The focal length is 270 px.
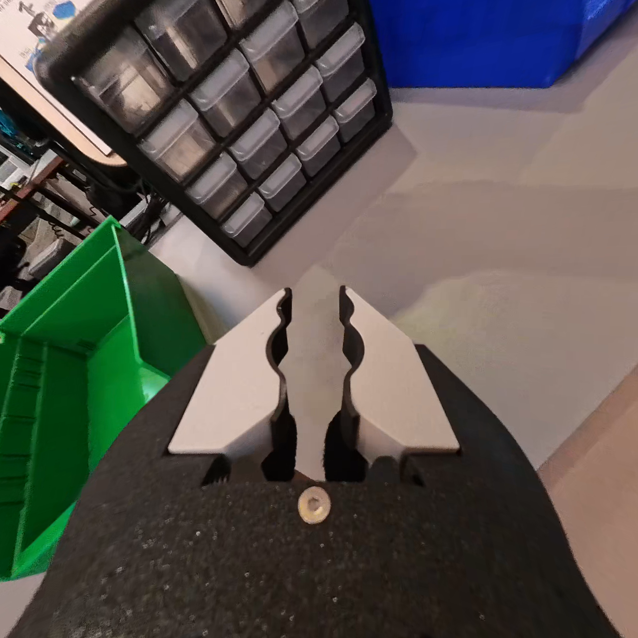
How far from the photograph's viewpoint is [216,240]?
0.289 metres

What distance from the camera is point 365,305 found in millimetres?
117

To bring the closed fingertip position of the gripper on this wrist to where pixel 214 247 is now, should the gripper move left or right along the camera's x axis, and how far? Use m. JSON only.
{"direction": "left", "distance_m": 0.157}

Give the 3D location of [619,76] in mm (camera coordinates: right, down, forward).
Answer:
(257, -206, 228)

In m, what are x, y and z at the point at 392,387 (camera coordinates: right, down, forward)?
(0.022, 0.020, 0.079)

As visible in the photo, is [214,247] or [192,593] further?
[214,247]

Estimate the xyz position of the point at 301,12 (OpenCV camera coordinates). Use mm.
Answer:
(-15, -262, 228)

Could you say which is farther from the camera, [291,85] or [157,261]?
[157,261]

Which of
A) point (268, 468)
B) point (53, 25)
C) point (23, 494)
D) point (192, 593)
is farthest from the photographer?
point (53, 25)

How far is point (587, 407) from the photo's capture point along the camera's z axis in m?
0.146

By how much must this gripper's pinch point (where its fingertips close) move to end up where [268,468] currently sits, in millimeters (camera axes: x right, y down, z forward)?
(-38, 126, 48)

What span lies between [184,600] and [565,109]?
0.386 metres

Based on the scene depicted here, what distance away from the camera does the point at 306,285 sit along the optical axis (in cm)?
28.1

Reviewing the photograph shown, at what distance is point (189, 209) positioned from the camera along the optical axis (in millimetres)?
257

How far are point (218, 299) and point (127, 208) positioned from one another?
1.924 metres

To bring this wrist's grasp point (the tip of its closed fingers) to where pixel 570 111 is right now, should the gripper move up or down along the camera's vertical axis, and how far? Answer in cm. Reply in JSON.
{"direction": "up", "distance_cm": 16.8}

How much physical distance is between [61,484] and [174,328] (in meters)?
0.195

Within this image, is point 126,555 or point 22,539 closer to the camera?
point 126,555

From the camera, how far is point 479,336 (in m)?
0.185

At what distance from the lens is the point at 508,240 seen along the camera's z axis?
20.7 cm

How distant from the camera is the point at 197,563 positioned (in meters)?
0.043

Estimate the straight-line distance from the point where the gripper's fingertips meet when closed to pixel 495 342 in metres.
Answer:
0.125

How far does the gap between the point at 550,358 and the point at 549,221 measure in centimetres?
10.8

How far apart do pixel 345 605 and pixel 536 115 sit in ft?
1.211

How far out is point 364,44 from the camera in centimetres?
27.1

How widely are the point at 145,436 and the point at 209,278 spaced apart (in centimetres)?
33.1

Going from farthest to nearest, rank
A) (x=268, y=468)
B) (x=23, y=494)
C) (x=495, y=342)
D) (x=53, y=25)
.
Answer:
(x=53, y=25), (x=23, y=494), (x=268, y=468), (x=495, y=342)
